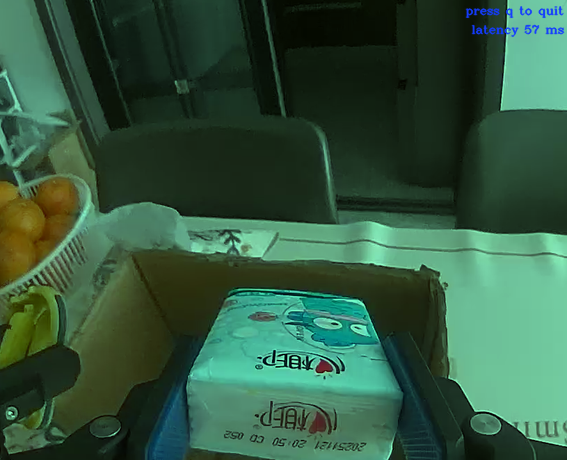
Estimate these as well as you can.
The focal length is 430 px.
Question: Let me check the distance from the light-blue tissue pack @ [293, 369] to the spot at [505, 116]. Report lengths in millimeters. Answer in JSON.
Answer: {"result_mm": 506}

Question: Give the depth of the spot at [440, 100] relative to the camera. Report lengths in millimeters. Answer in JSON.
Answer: {"result_mm": 1439}

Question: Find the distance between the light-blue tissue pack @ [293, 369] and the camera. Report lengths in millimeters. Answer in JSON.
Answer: {"result_mm": 98}

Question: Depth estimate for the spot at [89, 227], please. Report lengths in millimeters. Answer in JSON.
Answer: {"result_mm": 529}

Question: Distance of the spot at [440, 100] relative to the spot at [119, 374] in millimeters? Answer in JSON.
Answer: {"result_mm": 1454}

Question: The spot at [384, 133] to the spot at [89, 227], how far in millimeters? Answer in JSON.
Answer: {"result_mm": 1769}

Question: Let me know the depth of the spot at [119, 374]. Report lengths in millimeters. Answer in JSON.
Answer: {"result_mm": 304}

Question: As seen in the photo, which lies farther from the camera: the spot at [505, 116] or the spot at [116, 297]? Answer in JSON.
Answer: {"result": "spot at [505, 116]"}

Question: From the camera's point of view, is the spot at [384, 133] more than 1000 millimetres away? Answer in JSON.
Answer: {"result": true}

